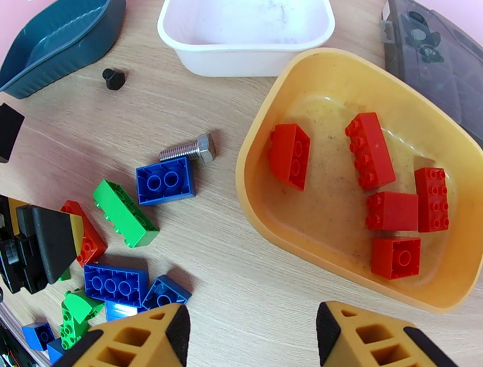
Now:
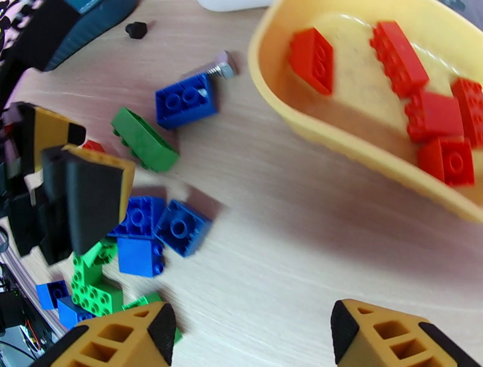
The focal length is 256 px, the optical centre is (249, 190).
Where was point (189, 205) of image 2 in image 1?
[170, 278]
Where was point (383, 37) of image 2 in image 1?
[359, 131]
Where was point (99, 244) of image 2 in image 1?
[88, 305]
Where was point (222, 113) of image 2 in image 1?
[200, 195]
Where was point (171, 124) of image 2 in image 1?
[152, 204]
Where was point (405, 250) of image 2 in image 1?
hidden
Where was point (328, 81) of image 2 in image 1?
[302, 176]
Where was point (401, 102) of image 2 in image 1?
[365, 194]
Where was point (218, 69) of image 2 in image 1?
[198, 151]
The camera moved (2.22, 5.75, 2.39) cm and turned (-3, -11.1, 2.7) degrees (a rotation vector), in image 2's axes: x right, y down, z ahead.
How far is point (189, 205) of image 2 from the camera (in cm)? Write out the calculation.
Same point in image 1: (170, 278)
Lens distortion: too large to triangulate
Estimated depth ≈ 20.0 cm
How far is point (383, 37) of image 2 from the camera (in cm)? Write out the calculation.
Same point in image 1: (359, 131)
Lens distortion: too large to triangulate
Estimated depth ≈ 15.3 cm
